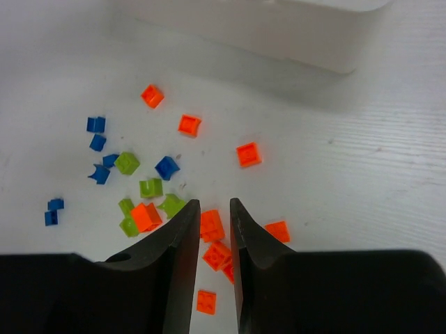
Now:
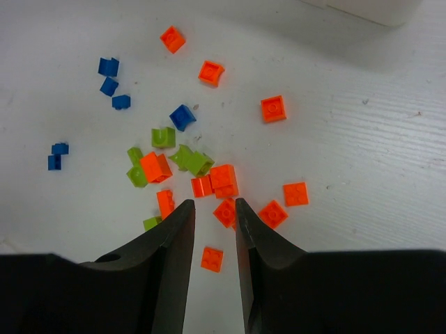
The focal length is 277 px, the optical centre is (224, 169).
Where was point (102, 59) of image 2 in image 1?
[89, 118]
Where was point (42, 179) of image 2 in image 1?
[40, 234]
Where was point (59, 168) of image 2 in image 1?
[56, 223]
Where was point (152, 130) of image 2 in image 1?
[140, 182]
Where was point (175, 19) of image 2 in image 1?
[153, 78]
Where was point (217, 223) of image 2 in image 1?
[207, 267]
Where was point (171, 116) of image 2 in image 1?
[156, 167]
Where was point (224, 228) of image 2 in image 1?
[214, 272]
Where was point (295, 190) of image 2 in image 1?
[277, 229]
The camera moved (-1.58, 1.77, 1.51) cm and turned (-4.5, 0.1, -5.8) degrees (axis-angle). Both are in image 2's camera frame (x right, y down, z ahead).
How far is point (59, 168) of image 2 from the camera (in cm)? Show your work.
In image 1: (56, 223)
Lens distortion: small
Corrected for the turn = (56, 223) rotated by (4.5, -0.1, 5.8) degrees = (54, 184)
Parallax in y = 184 - 168 = 16 px
Pixels from centre = 184 - 169 = 15 px
Depth = (focal length * move down - pixels from centre * move ahead) / parallax = (277 * 1.77 - 15 * 1.51) / 16 = (490.29 - 22.65) / 16 = 467.64 / 16 = 29.2 cm
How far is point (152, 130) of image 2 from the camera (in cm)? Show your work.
In image 1: (140, 182)
Lens distortion: small
Corrected for the turn = (140, 182) rotated by (4.5, -0.1, 5.8) degrees = (140, 152)
Parallax in y = 152 - 130 = 22 px
Pixels from centre = 152 - 169 = -17 px
Depth = (focal length * move down - pixels from centre * move ahead) / parallax = (277 * 1.77 - (-17) * 1.51) / 22 = (490.29 - (-25.67)) / 22 = 515.96 / 22 = 23.5 cm
